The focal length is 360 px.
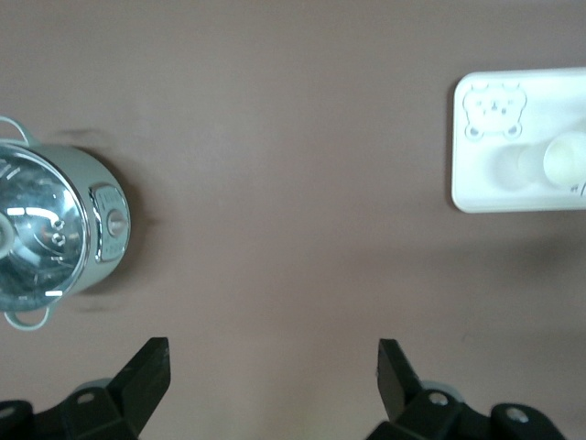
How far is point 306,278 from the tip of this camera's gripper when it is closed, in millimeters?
467

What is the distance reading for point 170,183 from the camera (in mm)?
612

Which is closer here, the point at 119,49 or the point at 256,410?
the point at 119,49

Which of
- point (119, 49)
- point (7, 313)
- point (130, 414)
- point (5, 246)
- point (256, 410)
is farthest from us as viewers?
point (256, 410)

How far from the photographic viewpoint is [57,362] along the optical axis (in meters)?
0.668

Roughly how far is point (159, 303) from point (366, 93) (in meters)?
0.515

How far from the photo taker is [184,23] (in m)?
0.573

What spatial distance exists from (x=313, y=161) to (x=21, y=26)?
529 millimetres

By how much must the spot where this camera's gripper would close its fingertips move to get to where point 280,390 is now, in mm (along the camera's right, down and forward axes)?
(-18, 250, 498)

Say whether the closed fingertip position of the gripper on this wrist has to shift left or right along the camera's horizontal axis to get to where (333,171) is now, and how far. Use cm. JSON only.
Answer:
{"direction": "right", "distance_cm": 7.4}

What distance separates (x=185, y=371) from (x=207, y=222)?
0.288 metres

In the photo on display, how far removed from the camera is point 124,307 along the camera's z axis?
648 mm

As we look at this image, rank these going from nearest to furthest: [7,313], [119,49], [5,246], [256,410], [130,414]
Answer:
[130,414] → [5,246] → [7,313] → [119,49] → [256,410]

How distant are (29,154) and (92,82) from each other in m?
0.184

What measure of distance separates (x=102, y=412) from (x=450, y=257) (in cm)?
60.7

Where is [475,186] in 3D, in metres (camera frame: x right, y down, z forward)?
(0.303, -0.063, 0.595)

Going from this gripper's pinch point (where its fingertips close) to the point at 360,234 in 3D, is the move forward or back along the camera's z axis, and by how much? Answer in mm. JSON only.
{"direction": "forward", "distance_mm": 451}

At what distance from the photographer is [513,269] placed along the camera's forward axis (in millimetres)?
616

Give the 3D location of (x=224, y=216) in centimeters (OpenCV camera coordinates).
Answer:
(-12.4, -1.3, 61.8)

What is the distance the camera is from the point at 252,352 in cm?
65.3

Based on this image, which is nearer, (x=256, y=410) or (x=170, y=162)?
(x=170, y=162)

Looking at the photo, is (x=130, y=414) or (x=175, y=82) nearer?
(x=130, y=414)

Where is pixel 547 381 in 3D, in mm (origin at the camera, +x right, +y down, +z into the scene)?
(460, 289, 644)

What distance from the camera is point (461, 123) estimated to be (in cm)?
58.0

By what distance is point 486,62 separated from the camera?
1.865ft

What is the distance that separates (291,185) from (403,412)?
0.515m

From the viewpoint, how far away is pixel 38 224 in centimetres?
54.1
